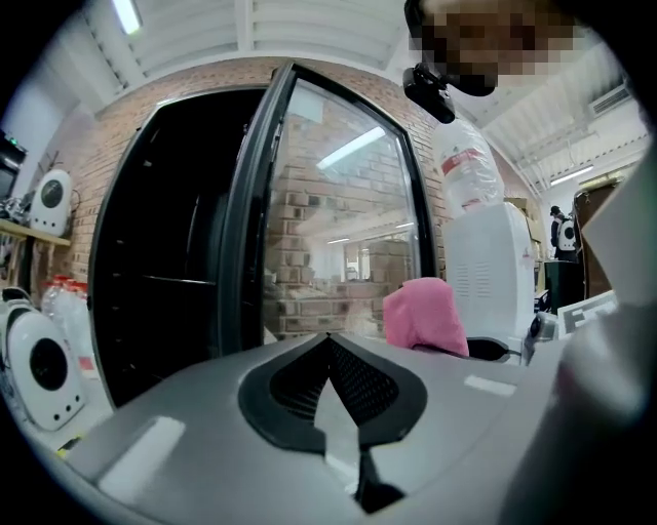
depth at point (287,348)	7.9 cm
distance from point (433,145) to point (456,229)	45.1 cm
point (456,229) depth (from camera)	48.1 cm
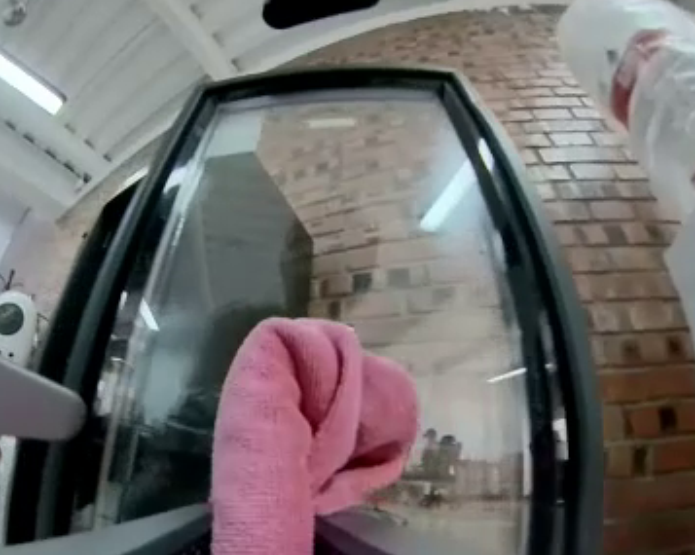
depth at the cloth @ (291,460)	7.5 cm
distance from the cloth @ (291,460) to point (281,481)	0.8 cm
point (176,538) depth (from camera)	4.7 cm
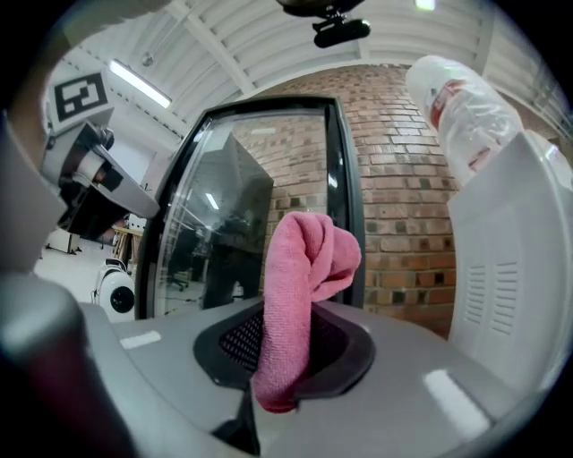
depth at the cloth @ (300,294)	8.4 cm
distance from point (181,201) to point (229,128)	21.6 cm
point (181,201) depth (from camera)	23.4 cm
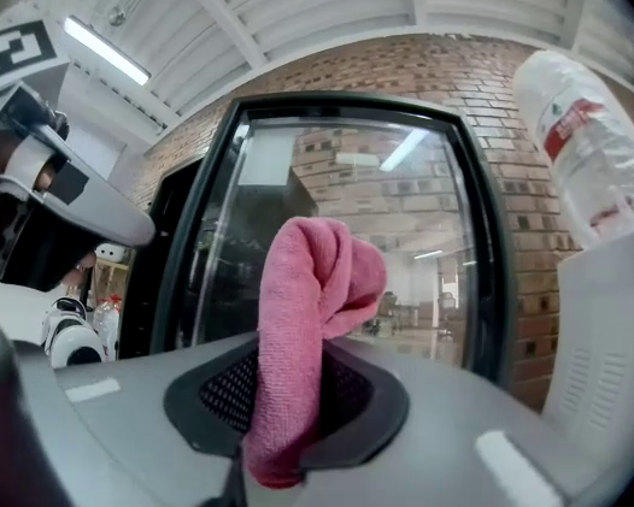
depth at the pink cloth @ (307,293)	9.2 cm
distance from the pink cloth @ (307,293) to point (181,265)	14.7 cm
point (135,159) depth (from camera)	183.0 cm
